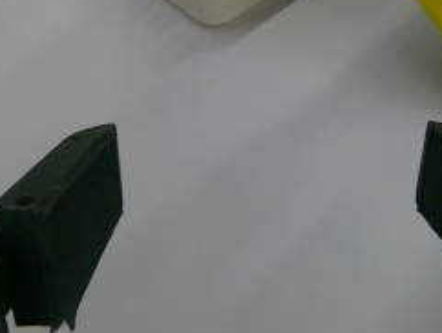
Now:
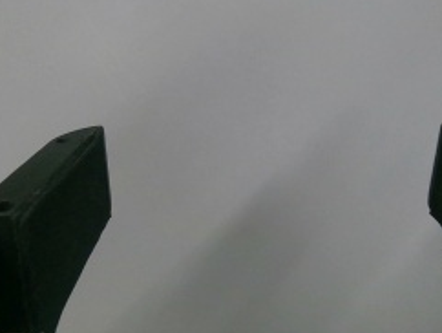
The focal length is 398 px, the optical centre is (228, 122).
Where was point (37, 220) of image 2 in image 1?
on the gripper
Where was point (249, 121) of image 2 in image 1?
[252, 256]
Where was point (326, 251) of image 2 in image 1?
out of view
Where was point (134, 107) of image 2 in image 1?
[155, 238]
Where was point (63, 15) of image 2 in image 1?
hidden
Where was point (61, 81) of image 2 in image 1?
hidden
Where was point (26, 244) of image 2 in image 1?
on the gripper
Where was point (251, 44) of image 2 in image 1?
[251, 182]
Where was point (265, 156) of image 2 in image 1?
[266, 289]
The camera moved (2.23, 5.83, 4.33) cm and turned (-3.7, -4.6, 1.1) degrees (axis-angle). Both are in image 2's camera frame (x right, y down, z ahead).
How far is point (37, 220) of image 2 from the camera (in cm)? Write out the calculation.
Same point in image 1: it moves with the camera, so can't triangulate
Depth ≈ 6.7 cm
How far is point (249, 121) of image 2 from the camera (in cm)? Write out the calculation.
Same point in image 1: (252, 256)
Lens distortion: small
Corrected for the turn = (252, 256) rotated by (3.7, 4.6, -1.1) degrees = (286, 228)
Disparity in y = 228 − 121 = 107 px
Pixels from centre = 228 − 122 = 106 px
Depth = (focal length × move down − pixels from centre × move ahead) / disparity = (398 × 5.83 − 106 × 4.33) / 107 = (2320.34 − 458.98) / 107 = 1861.36 / 107 = 17.4 cm
